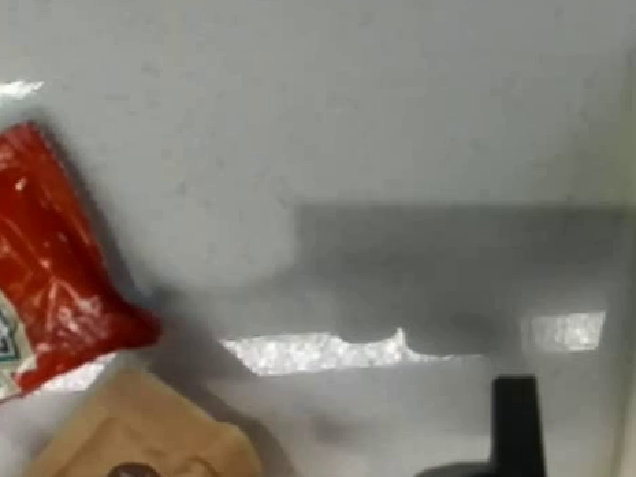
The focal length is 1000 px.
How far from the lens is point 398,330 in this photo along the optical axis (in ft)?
0.56

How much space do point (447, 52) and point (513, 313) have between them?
0.04 meters

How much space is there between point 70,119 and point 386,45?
0.05 meters

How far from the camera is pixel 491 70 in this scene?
0.15 m

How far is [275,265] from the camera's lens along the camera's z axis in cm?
16.7

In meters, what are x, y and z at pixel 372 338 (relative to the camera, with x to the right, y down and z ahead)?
(0.009, 0.017, 0.170)

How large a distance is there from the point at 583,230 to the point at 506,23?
0.04 meters

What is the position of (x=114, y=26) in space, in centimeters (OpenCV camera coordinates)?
(-2.9, -3.1, 15.7)

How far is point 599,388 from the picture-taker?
0.559 ft

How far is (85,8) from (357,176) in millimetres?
46

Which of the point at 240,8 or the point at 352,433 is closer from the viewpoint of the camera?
the point at 240,8

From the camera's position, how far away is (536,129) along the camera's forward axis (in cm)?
15.7

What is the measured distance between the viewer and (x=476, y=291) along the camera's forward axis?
0.546ft

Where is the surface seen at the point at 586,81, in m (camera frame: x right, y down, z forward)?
(0.042, -0.025, 0.154)

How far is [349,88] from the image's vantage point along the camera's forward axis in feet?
0.52

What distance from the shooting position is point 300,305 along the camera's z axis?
0.17 m

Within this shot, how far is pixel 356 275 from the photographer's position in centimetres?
16.7

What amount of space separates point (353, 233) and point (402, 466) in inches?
1.76

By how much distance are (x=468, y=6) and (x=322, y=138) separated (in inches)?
1.19
